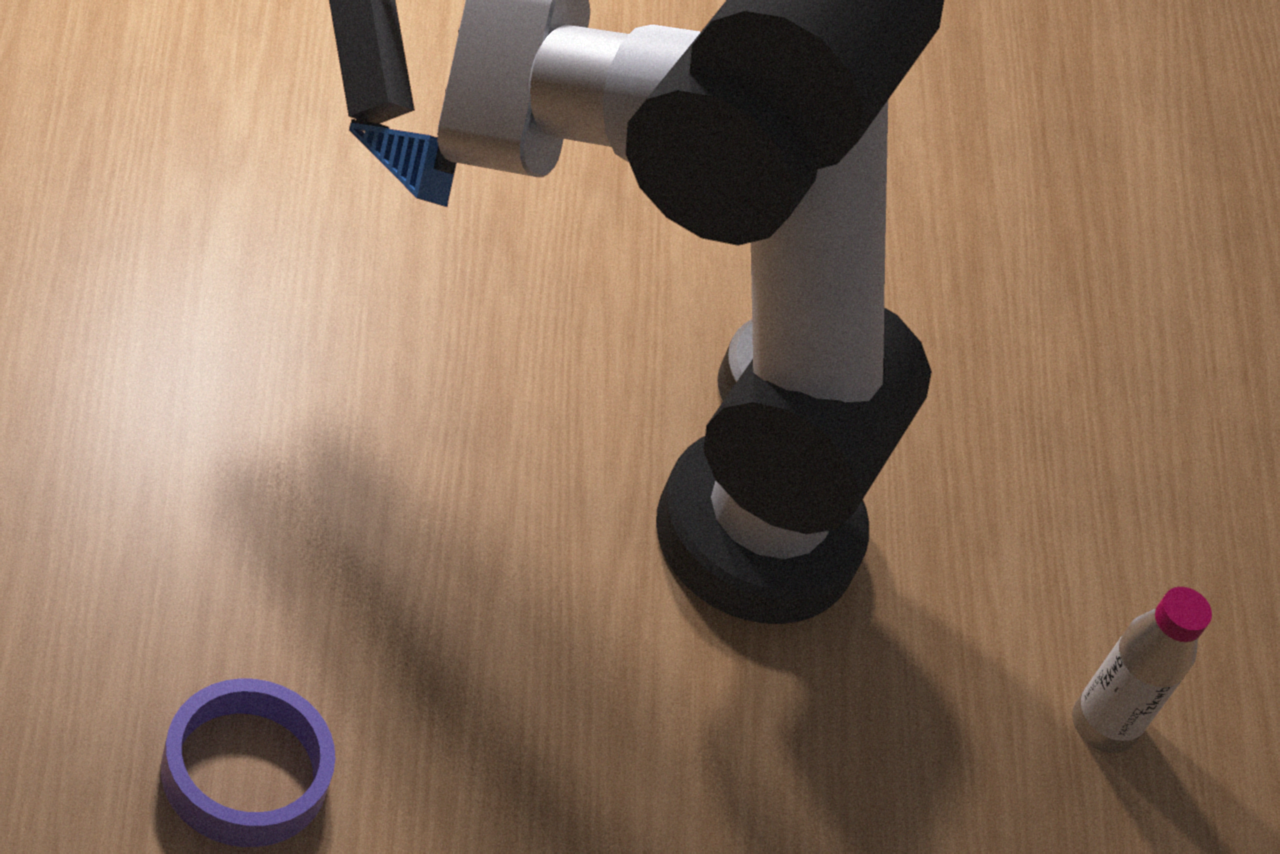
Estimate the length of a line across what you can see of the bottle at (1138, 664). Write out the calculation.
Real span ≈ 4.3 cm
Edges: (1114, 647), (1174, 690)
Apparent span = √((1174 - 1114)² + (690 - 647)²) = 74 px
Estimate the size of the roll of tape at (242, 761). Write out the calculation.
Real span ≈ 9.1 cm
Edges: (167, 736), (327, 789)
Apparent span = √((327 - 167)² + (789 - 736)²) = 169 px
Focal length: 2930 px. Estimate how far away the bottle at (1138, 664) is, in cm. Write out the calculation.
Depth = focal length · real span / apparent span = 2930 · 4.3 / 74 = 170.3 cm
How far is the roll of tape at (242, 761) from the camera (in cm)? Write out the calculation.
Depth = focal length · real span / apparent span = 2930 · 9.1 / 169 = 157.8 cm
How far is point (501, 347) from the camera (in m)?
1.841
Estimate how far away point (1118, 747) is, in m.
1.766
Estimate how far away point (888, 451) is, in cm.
168.2
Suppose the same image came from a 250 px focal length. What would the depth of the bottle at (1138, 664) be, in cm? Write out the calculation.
Depth = focal length · real span / apparent span = 250 · 4.3 / 74 = 14.5 cm
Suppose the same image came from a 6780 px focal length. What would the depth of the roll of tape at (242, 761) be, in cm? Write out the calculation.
Depth = focal length · real span / apparent span = 6780 · 9.1 / 169 = 365.1 cm
